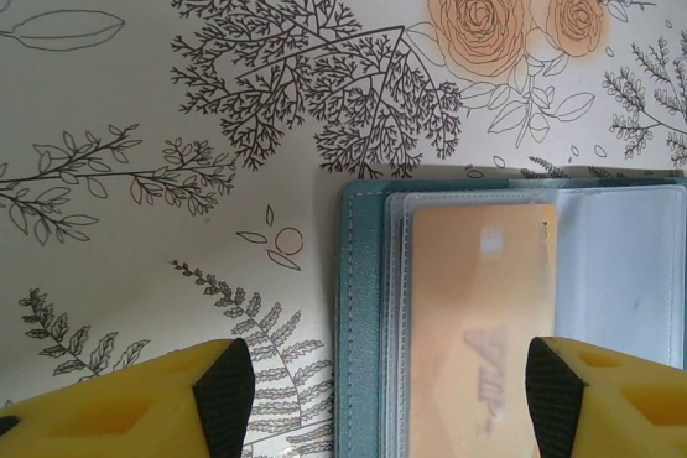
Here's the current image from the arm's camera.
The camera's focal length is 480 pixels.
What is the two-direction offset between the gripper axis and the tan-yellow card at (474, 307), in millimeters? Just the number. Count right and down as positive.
(25, 20)

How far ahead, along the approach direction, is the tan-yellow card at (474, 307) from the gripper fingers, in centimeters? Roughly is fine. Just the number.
4

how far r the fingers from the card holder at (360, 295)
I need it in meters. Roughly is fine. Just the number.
0.03

